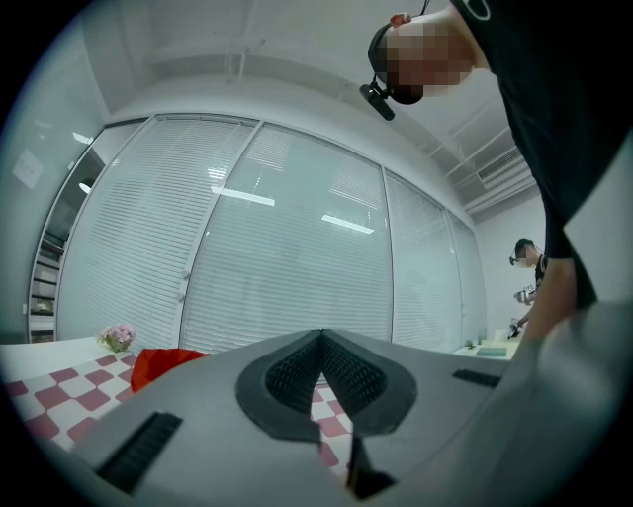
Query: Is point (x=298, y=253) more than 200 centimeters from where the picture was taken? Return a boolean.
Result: False
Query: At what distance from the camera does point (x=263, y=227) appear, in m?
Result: The camera is 0.708 meters from point (x=263, y=227).
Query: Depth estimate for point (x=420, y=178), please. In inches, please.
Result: It's about 55.6 inches away.
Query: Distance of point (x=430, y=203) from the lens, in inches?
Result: About 54.2 inches from the camera.
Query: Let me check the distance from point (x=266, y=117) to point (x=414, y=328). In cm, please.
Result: They're about 195.9 centimeters apart.
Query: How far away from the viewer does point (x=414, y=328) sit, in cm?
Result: Looks like 85.7 centimeters.
